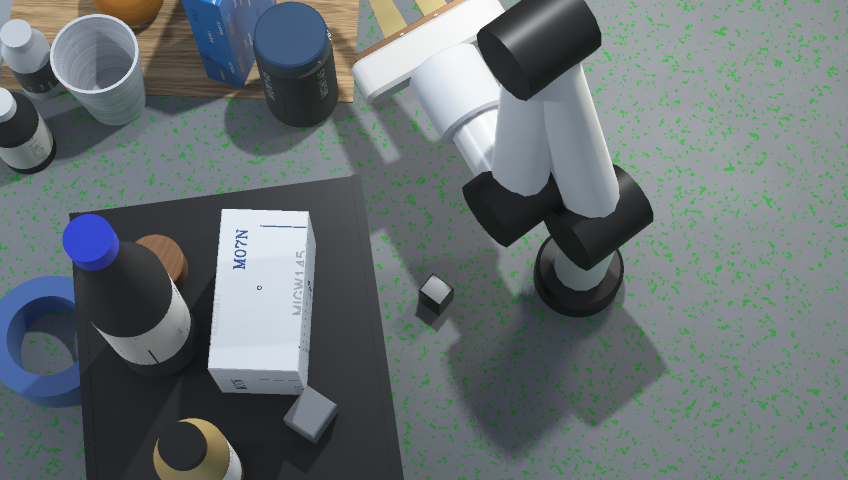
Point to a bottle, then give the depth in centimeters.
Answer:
[130, 298], 86.2 centimeters

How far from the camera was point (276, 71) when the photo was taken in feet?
4.13

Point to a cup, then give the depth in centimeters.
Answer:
(101, 65), 136.8 centimeters

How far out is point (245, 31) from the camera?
1.33 meters

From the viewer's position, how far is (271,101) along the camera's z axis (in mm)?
1333

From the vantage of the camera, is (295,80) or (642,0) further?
(642,0)

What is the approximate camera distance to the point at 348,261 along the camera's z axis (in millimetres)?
1042

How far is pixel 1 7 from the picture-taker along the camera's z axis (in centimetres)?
233.1

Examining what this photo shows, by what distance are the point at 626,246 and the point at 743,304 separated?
0.12 m

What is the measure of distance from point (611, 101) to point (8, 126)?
593mm

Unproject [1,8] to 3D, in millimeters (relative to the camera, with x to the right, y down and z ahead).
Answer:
(-725, -397, 2331)

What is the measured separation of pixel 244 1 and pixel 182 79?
0.452 ft

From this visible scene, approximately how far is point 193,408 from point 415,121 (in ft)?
1.56

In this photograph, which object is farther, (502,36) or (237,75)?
(237,75)

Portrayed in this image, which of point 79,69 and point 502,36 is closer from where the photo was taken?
point 502,36

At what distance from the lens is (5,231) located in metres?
1.34

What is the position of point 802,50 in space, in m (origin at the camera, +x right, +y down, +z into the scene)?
(0.392, -0.196, 1.404)

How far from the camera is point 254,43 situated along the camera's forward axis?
1271 millimetres

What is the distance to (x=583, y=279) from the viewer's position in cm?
125.0
